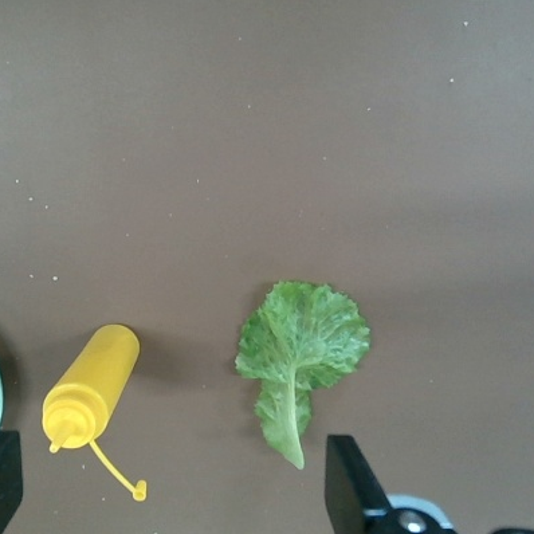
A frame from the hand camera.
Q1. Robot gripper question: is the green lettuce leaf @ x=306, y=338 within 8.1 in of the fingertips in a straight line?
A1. no

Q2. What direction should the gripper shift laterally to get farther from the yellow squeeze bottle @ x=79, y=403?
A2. right

